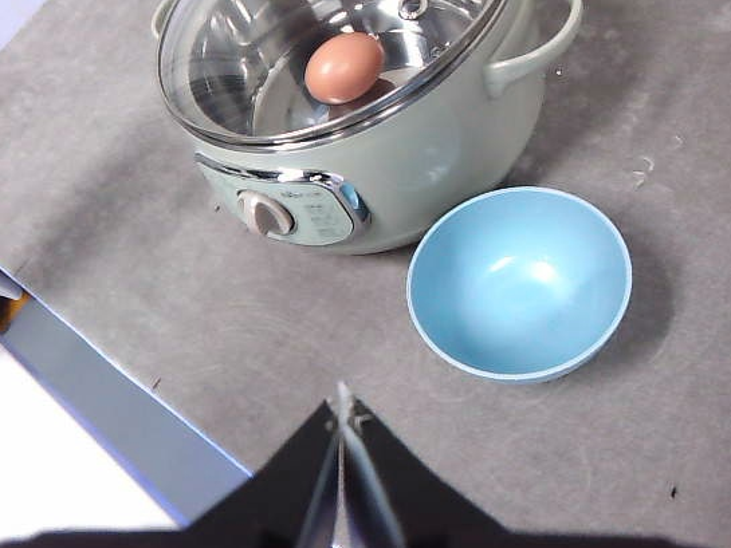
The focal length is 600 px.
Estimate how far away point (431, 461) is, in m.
0.360
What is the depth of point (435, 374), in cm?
38.3
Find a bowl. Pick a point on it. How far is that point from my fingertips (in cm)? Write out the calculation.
Where the fingertips would meet: pixel (342, 413), depth ~ 13.4 cm
Bowl: pixel (521, 284), depth ~ 37.8 cm
Ahead = object depth - fingertip depth = 37.8 - 13.4 = 24.4 cm
Right of the fingertips ~ 11.1 cm
Down from the fingertips ~ -3.4 cm
Straight-line distance = sqrt(ahead**2 + right**2 + down**2) = sqrt(24.4**2 + 11.1**2 + (-3.4)**2) = 27.0 cm
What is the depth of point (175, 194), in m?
0.542
